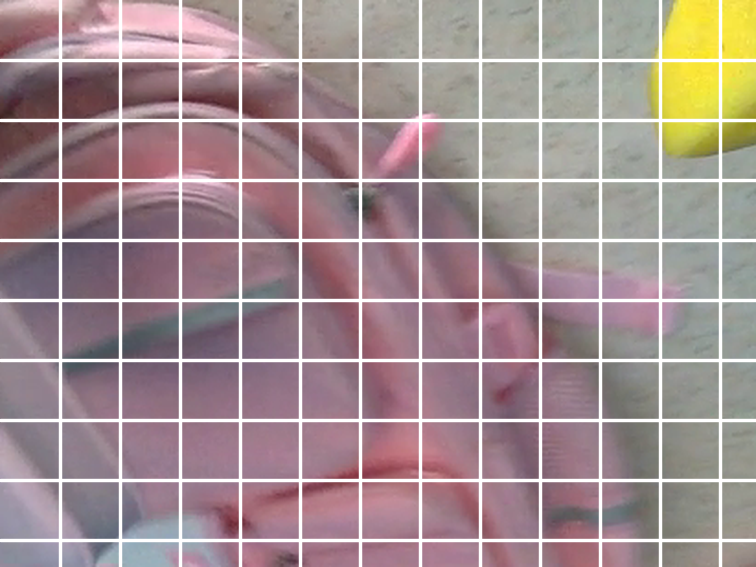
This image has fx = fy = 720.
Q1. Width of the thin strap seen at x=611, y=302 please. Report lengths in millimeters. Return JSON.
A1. {"estimate_mm": 25}

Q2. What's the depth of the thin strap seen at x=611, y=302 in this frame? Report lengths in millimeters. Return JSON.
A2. {"estimate_mm": 338}

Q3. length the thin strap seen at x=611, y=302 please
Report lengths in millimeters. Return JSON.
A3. {"estimate_mm": 72}

